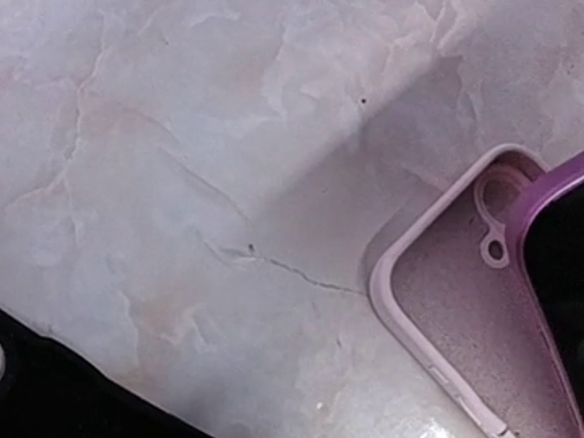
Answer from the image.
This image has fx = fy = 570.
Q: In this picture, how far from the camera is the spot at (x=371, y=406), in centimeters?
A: Around 15 centimeters.
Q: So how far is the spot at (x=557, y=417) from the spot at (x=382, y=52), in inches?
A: Around 5 inches.
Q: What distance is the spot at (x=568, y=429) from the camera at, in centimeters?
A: Around 16 centimeters.
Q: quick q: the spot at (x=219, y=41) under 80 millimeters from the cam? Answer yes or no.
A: No.
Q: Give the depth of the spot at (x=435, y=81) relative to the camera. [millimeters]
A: Around 191 millimeters.
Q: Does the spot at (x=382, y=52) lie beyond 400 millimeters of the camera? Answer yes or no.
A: No.
